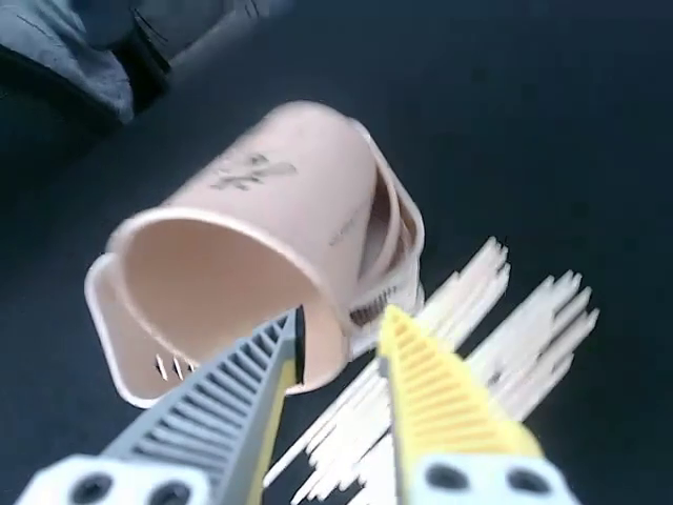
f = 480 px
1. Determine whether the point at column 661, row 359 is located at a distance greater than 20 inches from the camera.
no
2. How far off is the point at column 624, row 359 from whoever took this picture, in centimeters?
Close to 31.7 centimeters.
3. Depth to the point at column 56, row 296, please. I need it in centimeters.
The camera is 42.3 centimeters from the point at column 56, row 296.
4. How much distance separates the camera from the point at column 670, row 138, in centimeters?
The camera is 35.2 centimeters from the point at column 670, row 138.
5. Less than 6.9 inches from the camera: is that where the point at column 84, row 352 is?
no
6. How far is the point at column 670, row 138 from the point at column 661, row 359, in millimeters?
approx 162 millimeters
